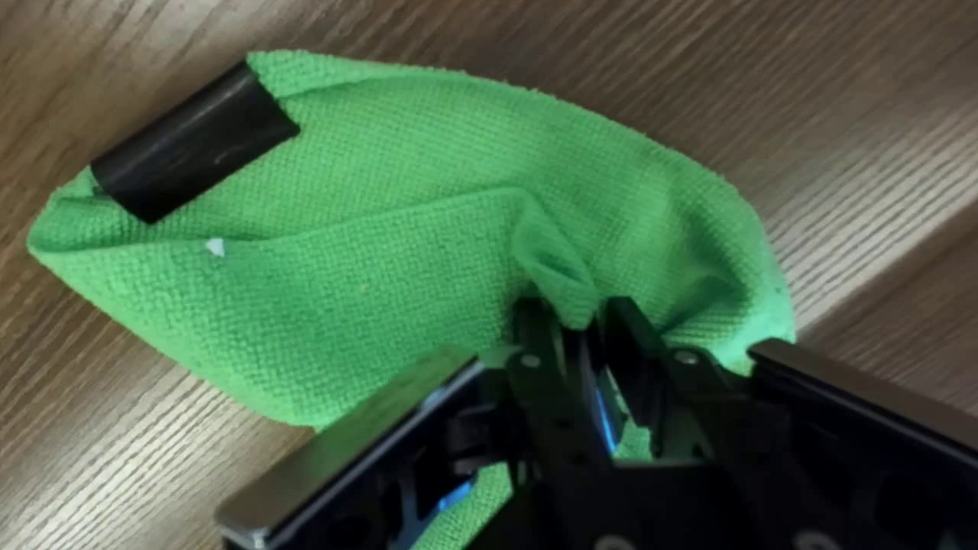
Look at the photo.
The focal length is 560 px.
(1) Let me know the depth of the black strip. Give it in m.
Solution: 0.149 m
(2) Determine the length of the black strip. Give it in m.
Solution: 0.050 m
